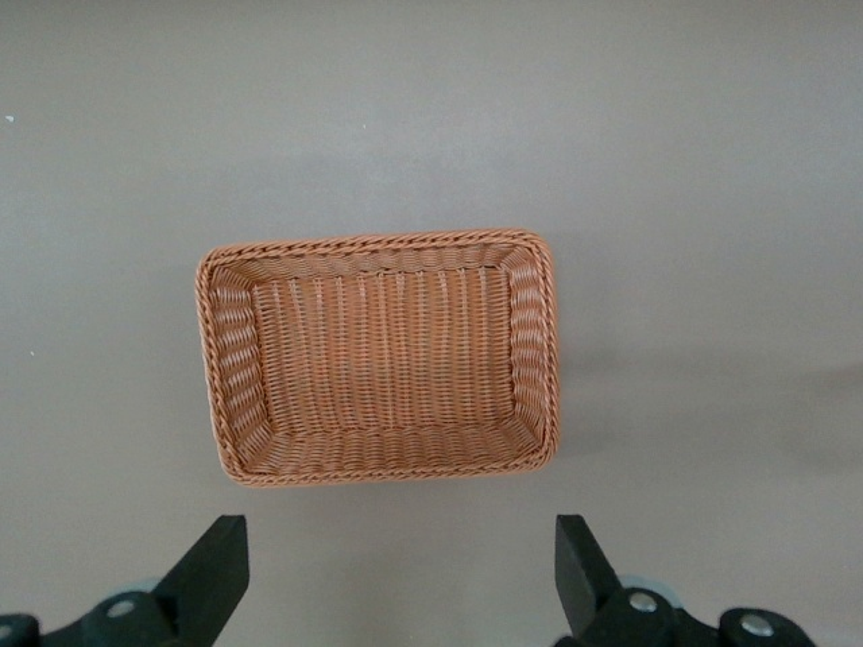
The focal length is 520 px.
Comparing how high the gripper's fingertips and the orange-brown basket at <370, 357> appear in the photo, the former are lower.
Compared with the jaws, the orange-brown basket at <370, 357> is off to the left.
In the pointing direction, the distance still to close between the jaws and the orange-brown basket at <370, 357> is 40.0 centimeters.
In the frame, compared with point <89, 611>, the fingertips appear higher.
